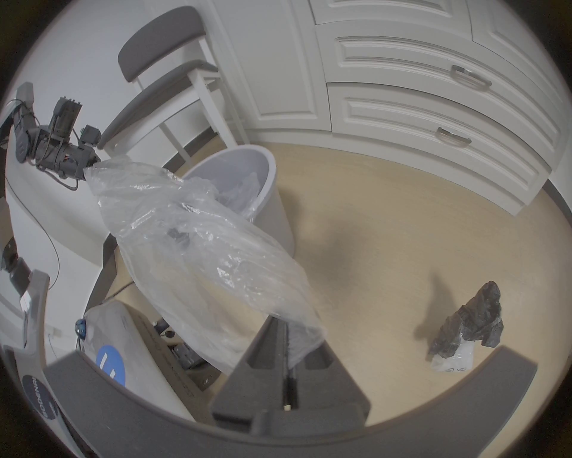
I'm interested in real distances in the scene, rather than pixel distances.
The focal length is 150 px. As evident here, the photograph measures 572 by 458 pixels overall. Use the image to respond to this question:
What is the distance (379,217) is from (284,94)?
1.766ft

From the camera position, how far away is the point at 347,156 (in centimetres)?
53.1

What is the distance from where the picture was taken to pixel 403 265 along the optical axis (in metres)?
0.29

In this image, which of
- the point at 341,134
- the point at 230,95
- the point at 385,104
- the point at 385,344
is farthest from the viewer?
the point at 230,95

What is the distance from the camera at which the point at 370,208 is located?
0.39m

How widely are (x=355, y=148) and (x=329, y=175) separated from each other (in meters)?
0.17

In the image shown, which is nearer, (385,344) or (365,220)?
(385,344)

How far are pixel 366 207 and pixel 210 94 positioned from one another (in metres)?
0.50

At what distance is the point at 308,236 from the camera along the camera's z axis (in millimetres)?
400

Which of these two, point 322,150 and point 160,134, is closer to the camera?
point 322,150

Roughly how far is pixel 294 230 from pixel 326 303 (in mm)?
202

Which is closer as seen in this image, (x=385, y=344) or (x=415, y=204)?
(x=385, y=344)

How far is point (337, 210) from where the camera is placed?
41.8 centimetres

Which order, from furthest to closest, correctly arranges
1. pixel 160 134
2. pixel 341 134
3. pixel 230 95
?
1. pixel 160 134
2. pixel 230 95
3. pixel 341 134

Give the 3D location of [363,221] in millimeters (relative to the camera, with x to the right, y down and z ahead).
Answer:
(205, -22, 380)

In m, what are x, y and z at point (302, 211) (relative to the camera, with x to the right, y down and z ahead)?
(0.050, -0.053, 0.447)

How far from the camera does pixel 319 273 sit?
0.34 m

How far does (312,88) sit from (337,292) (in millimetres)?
605

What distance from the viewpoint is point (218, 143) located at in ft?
3.07

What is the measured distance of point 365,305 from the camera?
279mm

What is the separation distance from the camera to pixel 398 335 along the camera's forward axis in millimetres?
227

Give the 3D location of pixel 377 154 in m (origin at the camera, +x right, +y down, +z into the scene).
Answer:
(0.333, -0.274, 0.478)

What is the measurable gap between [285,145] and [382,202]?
20.41 inches
